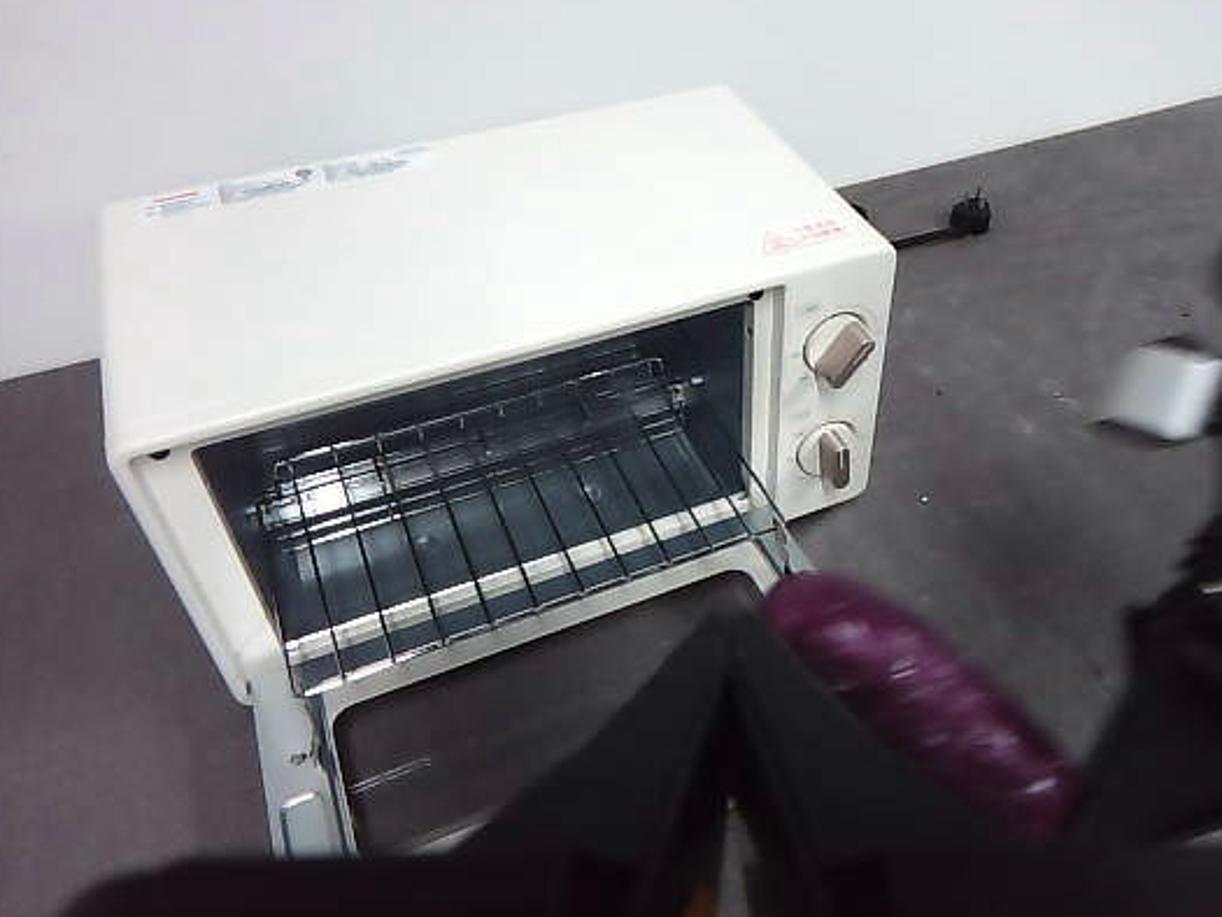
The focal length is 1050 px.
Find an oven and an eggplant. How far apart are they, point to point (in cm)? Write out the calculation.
Oven: pixel (431, 245), depth ≈ 52.0 cm
Eggplant: pixel (920, 701), depth ≈ 23.4 cm
Difference across the image ≈ 24.2 cm
Depth difference = 52.0 - 23.4 = 28.6 cm
Distance = √(difference across the image² + depth difference²) = √(24.2² + 28.6²) = 37.5 cm
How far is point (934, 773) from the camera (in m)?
0.23
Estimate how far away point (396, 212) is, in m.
0.54
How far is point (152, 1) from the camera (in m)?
0.66
